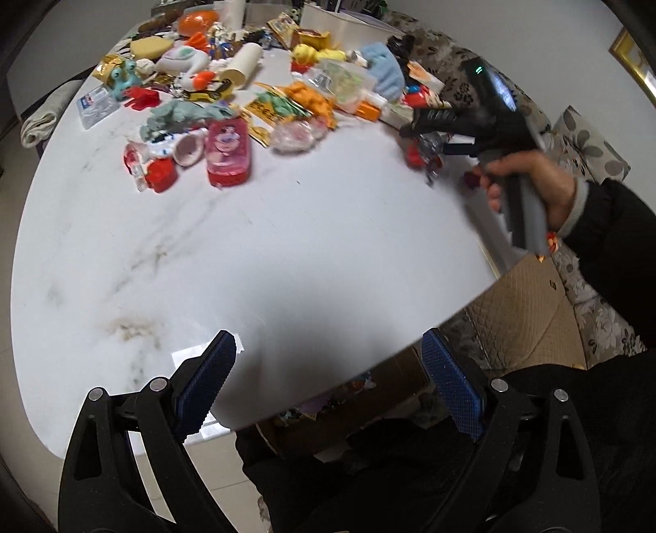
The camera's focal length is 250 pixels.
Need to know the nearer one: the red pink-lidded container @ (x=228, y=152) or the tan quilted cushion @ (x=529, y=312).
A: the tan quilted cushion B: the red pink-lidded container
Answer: B: the red pink-lidded container
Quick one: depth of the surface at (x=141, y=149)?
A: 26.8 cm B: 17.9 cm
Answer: B: 17.9 cm
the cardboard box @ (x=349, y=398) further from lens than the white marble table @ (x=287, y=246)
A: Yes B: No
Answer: A: Yes
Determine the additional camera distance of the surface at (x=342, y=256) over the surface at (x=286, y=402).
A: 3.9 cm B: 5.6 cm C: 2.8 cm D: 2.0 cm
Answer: B: 5.6 cm
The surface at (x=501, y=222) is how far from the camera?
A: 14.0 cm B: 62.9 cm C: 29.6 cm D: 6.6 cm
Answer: C: 29.6 cm
